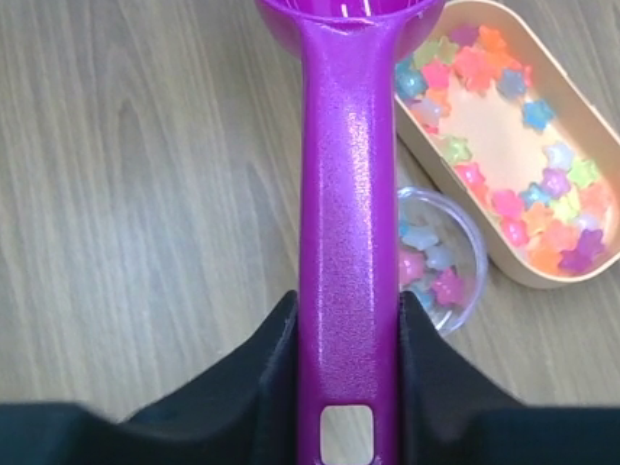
closer one (the point at column 245, row 18, the point at column 416, row 199) ... the point at column 416, row 199
the point at column 501, row 384 distance to camera ... 33.6 cm
the point at column 501, row 384 → the point at column 570, row 202 length ... 12.6 cm
